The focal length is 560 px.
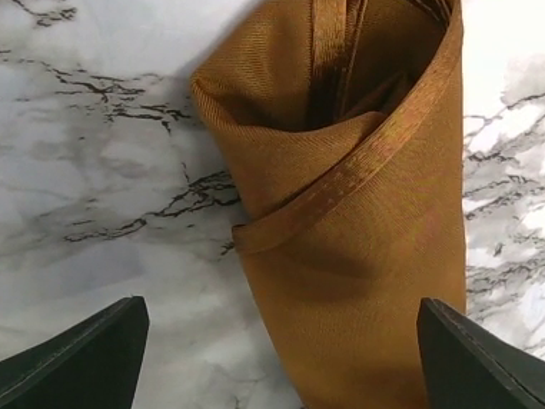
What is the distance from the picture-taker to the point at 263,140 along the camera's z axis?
12.8cm

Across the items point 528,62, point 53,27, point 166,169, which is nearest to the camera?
point 53,27

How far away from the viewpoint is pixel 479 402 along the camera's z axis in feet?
0.308

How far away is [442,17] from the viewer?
0.141 m

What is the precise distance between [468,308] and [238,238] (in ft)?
0.496

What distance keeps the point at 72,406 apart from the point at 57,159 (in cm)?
6.1

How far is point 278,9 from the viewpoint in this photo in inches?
5.31

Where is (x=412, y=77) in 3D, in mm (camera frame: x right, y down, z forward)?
(37, -33, 146)

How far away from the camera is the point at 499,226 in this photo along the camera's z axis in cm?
23.4

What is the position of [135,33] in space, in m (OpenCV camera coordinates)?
(-0.031, -0.038, 0.131)

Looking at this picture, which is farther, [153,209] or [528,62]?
[528,62]

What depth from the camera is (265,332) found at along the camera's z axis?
202 millimetres

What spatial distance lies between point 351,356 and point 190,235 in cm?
6.2

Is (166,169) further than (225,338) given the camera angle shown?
No

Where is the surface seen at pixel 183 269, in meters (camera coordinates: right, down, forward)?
(-0.027, 0.020, 0.170)

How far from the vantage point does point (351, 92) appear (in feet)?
0.491

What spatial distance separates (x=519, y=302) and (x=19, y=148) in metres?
0.243

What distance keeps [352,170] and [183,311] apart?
0.264 feet

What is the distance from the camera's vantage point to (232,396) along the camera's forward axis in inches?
8.34

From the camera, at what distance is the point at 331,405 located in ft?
0.621

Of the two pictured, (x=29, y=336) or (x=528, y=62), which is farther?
(x=528, y=62)

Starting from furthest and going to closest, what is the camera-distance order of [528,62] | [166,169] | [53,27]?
[528,62], [166,169], [53,27]
